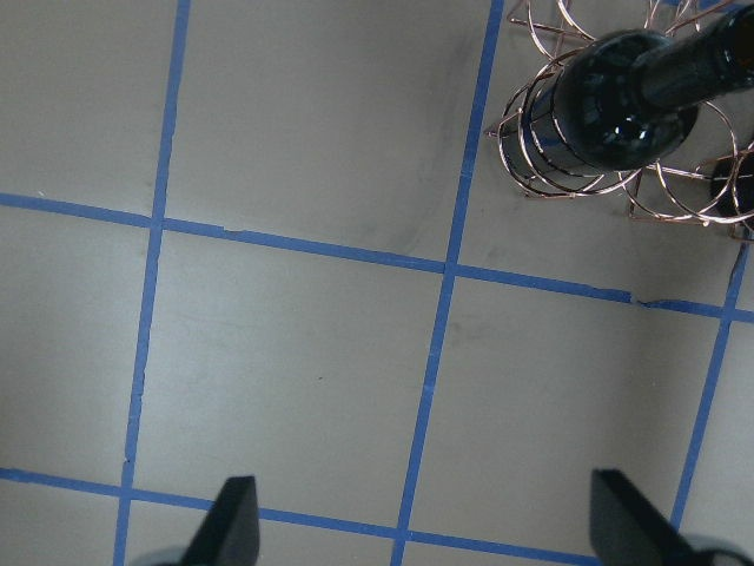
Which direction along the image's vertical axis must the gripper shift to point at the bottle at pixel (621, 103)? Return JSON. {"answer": "up"}
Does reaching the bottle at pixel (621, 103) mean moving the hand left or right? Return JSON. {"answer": "right"}
